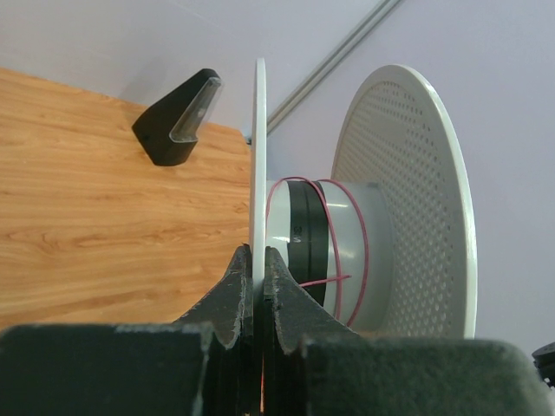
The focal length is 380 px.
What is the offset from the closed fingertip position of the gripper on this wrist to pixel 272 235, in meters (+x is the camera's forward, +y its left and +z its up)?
(0.034, -0.005, 0.005)

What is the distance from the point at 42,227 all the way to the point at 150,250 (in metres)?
0.16

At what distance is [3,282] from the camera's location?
424 mm

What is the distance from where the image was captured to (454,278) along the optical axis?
0.13m

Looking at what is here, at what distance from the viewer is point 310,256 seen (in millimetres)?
183

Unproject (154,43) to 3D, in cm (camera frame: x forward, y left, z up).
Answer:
(71.3, 23.7, 31.7)

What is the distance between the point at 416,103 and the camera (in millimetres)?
158

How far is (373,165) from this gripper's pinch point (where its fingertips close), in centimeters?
8.2

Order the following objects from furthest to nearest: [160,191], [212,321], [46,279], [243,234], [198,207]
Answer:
[243,234] > [198,207] > [160,191] > [46,279] > [212,321]

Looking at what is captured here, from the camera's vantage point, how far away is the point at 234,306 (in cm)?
8.7

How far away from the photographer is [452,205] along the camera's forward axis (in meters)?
0.14

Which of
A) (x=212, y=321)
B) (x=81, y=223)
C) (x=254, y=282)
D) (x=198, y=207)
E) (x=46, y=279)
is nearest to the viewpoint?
(x=212, y=321)

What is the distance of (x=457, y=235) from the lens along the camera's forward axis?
0.434ft

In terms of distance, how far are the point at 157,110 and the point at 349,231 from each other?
0.63 metres

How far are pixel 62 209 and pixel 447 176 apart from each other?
0.55 m

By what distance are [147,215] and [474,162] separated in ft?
2.18

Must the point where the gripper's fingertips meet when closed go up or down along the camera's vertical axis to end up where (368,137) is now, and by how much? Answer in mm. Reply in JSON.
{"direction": "up", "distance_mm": 56}

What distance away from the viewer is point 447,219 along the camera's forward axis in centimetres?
13.8

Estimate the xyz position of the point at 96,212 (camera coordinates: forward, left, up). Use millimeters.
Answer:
(573, 282, -7)

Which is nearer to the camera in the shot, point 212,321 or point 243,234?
point 212,321

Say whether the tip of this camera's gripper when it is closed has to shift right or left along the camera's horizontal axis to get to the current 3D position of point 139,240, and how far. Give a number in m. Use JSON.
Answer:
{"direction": "left", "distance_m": 0.217}

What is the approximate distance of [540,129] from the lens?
0.73 metres

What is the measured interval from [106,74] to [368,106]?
26.58 inches

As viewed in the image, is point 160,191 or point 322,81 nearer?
point 160,191

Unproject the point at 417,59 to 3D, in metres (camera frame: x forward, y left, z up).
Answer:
(0.870, -0.320, 0.340)

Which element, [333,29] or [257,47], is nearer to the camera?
[257,47]

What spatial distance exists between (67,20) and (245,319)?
27.59 inches
